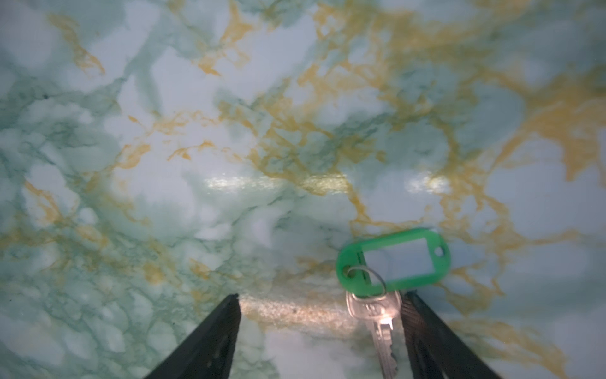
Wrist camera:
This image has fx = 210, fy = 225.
Sanity check: how long is the green tag at (409, 257) really?
4.9 cm.

Planning a pinch grasp on the green tag at (409, 257): how wide is it?
2.4 cm.

From the small key at (377, 309), how far is the green tag at (409, 257)?
2.9 cm.

